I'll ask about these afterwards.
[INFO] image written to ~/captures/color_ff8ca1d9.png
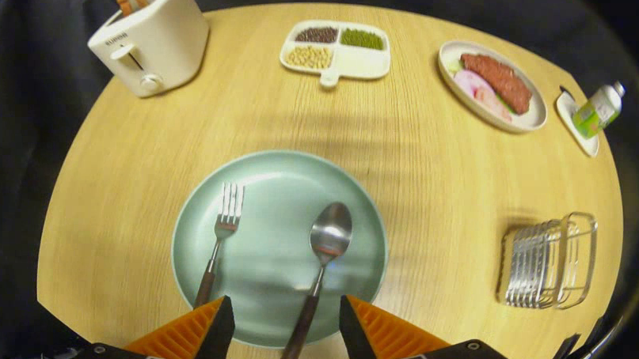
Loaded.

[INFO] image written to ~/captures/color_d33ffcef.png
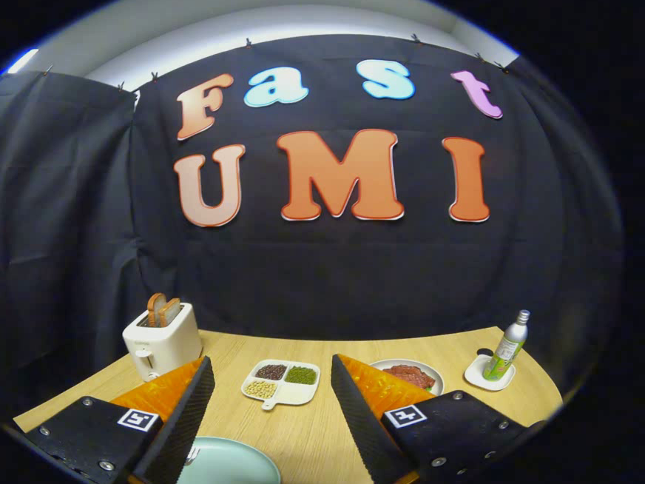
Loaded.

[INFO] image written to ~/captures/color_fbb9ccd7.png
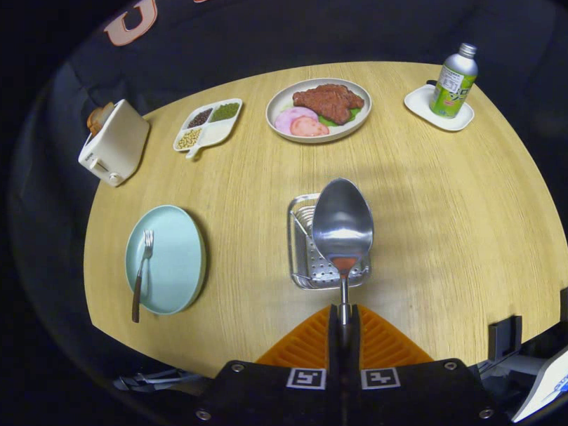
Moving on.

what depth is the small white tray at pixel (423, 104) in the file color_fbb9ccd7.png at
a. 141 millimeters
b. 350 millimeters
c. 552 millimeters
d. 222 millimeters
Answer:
b
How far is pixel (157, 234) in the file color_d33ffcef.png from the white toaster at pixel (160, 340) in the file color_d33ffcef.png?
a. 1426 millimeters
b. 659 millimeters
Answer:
b
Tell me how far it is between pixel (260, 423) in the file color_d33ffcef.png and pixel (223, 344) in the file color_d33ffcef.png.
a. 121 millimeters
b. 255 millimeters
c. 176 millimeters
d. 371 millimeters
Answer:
d
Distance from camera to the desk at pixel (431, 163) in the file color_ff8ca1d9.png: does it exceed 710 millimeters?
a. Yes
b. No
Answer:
b
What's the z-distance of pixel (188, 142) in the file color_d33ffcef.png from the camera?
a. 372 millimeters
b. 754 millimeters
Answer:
b
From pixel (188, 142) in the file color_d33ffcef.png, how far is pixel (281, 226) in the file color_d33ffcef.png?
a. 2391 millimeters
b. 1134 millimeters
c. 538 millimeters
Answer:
c
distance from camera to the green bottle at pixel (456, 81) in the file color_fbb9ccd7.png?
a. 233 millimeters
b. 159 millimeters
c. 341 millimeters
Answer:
a
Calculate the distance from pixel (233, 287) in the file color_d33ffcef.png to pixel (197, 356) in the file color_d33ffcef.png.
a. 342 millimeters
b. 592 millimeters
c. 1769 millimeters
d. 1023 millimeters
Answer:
a
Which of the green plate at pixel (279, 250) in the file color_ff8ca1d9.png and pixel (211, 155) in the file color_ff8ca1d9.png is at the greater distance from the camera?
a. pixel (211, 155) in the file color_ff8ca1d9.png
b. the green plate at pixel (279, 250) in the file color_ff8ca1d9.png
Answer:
a
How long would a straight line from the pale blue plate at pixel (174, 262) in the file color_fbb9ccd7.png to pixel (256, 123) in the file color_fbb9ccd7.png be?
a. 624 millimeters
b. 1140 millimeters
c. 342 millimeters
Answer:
c
